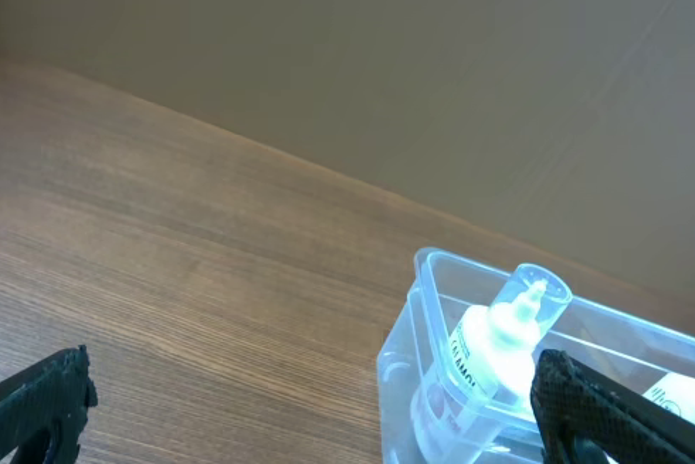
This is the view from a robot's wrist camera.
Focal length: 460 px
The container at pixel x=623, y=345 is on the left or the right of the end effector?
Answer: right
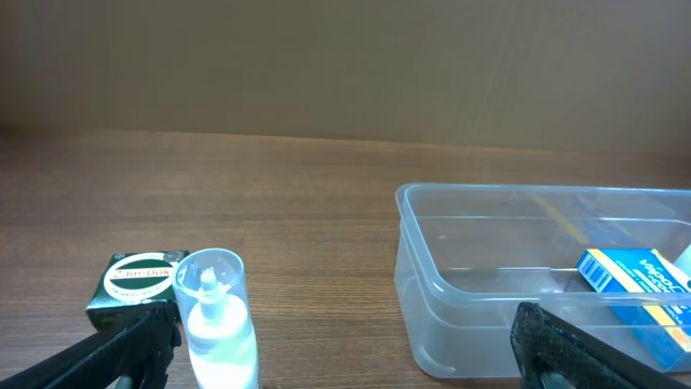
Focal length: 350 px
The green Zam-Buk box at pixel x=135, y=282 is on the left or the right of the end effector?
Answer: left
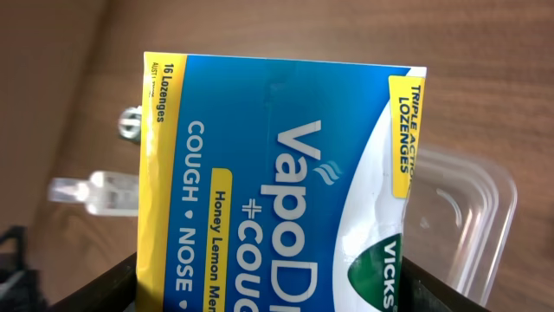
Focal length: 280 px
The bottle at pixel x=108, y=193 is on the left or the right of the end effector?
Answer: left
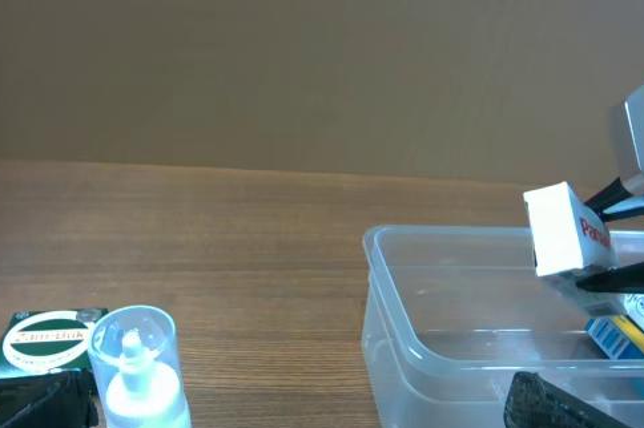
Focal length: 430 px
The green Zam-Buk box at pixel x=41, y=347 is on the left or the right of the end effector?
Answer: left
